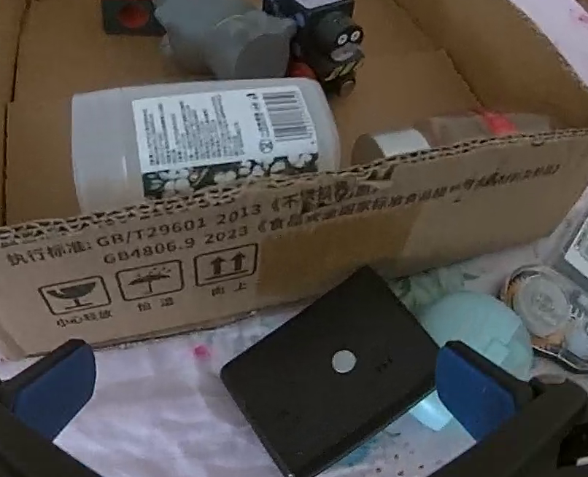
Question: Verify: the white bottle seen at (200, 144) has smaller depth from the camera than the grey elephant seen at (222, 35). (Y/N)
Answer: Y.

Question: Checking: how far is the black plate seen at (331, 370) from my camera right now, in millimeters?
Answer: Estimated at 179 mm.

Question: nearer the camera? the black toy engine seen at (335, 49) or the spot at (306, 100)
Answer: The nearer one is the spot at (306, 100).

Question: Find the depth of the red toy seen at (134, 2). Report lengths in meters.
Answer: The camera is 0.261 m from the red toy seen at (134, 2).

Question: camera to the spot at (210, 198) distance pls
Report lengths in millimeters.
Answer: 140 mm or so.

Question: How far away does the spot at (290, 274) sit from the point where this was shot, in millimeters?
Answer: That's 185 mm.

